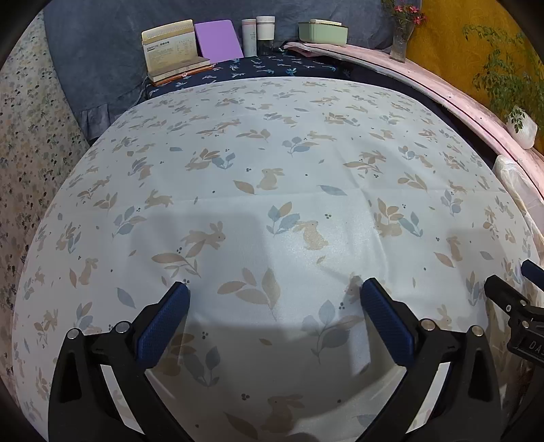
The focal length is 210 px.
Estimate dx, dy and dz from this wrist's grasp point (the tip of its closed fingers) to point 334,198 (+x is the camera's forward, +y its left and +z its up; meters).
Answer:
(0.016, -0.045, 0.051)

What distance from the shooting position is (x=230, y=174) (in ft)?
0.53

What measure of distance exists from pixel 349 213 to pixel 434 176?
0.12m

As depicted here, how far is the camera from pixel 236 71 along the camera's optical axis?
499 mm

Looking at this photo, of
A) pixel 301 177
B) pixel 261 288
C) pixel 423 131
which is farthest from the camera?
pixel 423 131

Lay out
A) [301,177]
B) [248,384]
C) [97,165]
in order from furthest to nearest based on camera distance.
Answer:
1. [97,165]
2. [301,177]
3. [248,384]

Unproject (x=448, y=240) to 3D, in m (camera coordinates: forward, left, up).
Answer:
(0.121, -0.139, -0.015)

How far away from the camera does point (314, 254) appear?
121 millimetres

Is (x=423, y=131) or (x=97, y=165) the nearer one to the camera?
(x=97, y=165)

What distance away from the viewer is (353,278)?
0.11m

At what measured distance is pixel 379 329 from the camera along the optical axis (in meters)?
0.08

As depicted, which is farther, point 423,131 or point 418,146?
point 423,131

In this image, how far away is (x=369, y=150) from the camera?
0.18 meters

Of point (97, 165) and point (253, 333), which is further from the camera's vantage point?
point (97, 165)

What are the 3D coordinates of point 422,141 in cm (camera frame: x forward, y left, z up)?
(20.5, -19.3, 10.2)

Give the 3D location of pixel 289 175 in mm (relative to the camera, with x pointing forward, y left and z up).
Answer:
(160, -13, 35)

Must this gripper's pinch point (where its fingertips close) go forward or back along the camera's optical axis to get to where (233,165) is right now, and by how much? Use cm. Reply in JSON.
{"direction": "forward", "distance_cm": 3.9}

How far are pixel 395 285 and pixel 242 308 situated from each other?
0.09m

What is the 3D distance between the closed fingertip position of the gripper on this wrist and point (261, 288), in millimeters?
22

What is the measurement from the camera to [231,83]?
33.5cm

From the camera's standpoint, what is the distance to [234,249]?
4.88 inches

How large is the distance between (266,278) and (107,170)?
0.22 metres

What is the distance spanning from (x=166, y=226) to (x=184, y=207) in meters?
0.02

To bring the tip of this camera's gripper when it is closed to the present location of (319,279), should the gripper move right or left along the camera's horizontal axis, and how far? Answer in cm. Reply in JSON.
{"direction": "right", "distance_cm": 2.6}

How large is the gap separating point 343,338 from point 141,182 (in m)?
0.20

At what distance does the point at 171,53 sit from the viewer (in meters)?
0.52

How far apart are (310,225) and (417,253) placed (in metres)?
0.08
